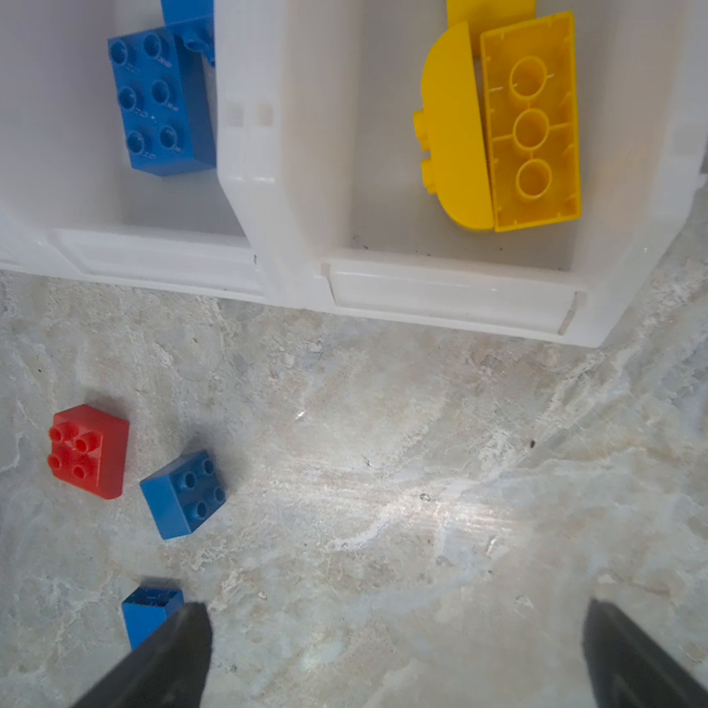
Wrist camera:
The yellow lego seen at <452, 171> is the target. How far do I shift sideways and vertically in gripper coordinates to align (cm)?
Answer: Shift 2.1 centimetres to the right and 8.2 centimetres up.
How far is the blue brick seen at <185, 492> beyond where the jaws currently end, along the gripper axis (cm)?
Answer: Close to 11.5 centimetres.
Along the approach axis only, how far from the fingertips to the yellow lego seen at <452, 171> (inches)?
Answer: I'd say 4.4 inches.
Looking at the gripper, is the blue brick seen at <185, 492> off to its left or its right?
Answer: Easy: left.
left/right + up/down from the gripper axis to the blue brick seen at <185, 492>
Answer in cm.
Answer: The alignment correction needed for the blue brick seen at <185, 492> in the end effector's frame is 11.0 centimetres to the left and 6.1 centimetres down.
